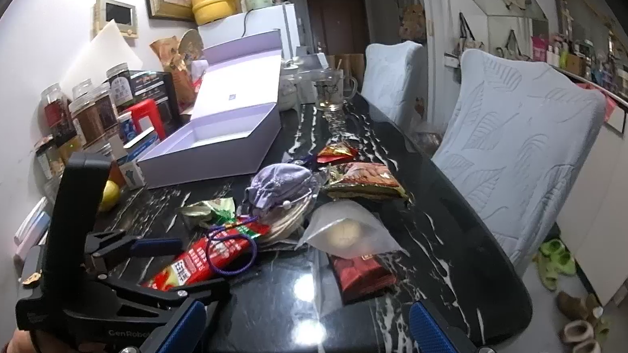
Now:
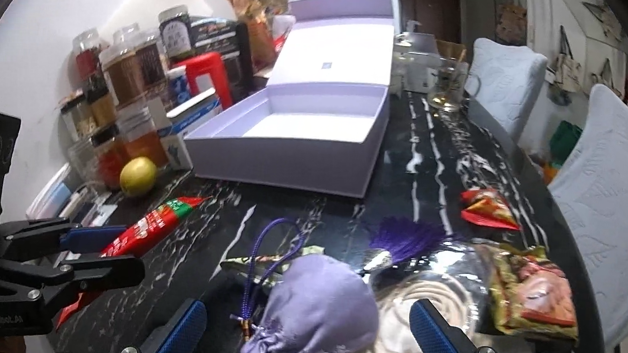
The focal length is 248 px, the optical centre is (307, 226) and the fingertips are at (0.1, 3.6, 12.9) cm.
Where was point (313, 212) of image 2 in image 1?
[226, 186]
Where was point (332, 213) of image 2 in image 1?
[237, 183]
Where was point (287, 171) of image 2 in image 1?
[207, 167]
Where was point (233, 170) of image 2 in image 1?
[173, 176]
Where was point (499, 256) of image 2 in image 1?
[332, 168]
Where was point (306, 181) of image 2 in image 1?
[220, 172]
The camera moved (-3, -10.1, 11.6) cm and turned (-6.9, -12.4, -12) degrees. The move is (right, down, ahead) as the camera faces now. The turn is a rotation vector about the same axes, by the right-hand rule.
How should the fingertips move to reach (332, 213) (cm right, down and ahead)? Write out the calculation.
Same point in image 1: (237, 183)
Lens distortion: small
With the camera's turn undone = (237, 183) rotated by (6.9, 12.4, 12) degrees = (304, 145)
Disparity in y = 145 - 213 = -68 px
Pixels from centre = 145 - 226 = -81 px
Depth = (focal length * move down - pixels from centre * move ahead) / disparity = (248 * (-10.1) - (-81) * 11.6) / (-68) = (-2504.8 - (-939.6)) / (-68) = -1565.2 / (-68) = 23.0 cm
Right of the camera = (x - centre x) * depth / focal length = (332 - 307) * 23.0 / 248 = 2.3 cm
Down from the camera = (y - centre y) * depth / focal length = (213 - 226) * 23.0 / 248 = -1.2 cm
From the fingertips = (right, down, depth) - fingertips = (2.3, -1.2, 23.0) - (0.1, 3.6, 12.9) = (2.2, -4.8, 10.1) cm
Between the fingers? no
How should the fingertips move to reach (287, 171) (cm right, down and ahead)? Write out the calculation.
Same point in image 1: (207, 167)
Lens distortion: too large to triangulate
Estimated depth ≈ 24.5 cm
Right of the camera ≈ -2.0 cm
Down from the camera ≈ -5.6 cm
From the fingertips = (right, down, depth) - fingertips = (-2.0, -5.6, 24.5) - (0.1, 3.6, 12.9) = (-2.1, -9.2, 11.6) cm
Between the fingers? no
